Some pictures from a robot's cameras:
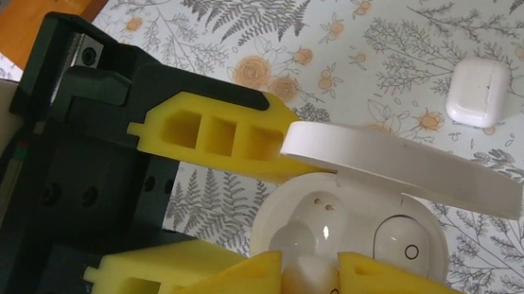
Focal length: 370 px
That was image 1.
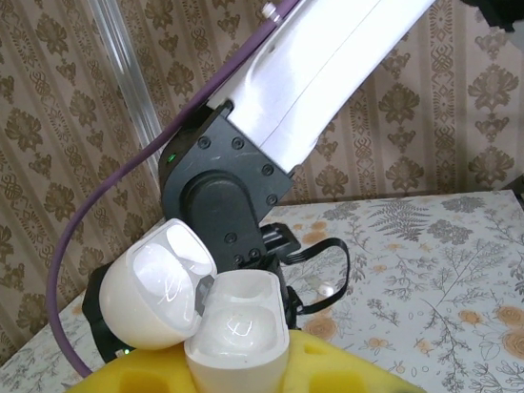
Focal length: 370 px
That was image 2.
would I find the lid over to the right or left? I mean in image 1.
right
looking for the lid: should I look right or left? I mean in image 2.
left
